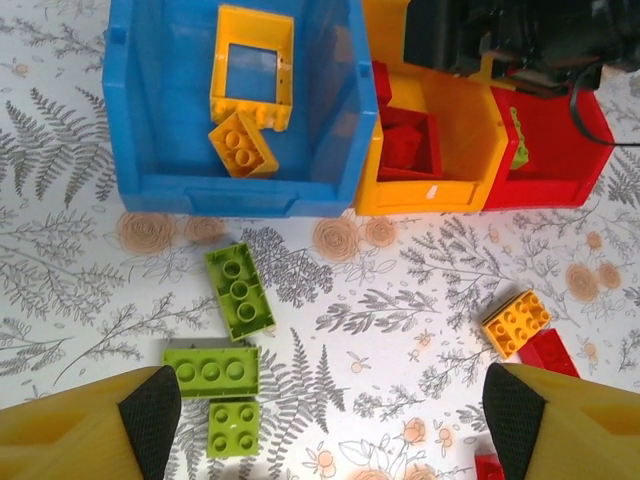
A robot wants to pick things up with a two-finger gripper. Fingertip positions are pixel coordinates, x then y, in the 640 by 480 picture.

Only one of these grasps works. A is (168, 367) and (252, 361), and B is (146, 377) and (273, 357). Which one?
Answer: B

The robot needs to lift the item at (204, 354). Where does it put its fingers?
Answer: [[150, 382], [272, 357]]

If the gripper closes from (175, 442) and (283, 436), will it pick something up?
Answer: Yes

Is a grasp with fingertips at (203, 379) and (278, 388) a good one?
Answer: No

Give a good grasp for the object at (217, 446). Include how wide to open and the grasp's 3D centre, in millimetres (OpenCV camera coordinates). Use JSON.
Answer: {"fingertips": [[190, 427], [271, 423]], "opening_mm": 53, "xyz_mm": [-61, 123, 258]}

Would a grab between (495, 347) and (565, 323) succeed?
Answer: No

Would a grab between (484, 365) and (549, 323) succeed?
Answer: Yes

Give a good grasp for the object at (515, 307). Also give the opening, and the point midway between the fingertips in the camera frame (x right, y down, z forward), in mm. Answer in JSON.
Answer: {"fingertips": [[520, 379], [541, 293]], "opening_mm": 85, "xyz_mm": [187, 84, 346]}

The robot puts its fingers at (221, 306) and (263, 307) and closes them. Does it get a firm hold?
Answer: No

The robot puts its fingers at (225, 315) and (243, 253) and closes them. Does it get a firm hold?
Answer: No

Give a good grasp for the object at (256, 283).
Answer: [[201, 306], [272, 282]]

